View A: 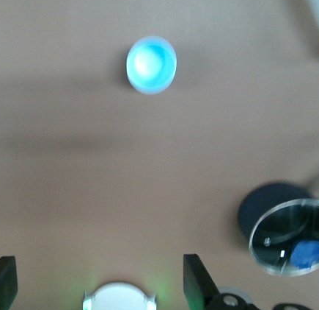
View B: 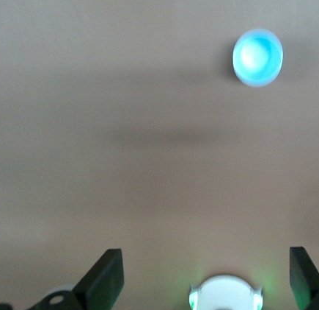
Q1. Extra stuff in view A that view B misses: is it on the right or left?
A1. Right

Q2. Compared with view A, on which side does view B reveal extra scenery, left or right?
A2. Left

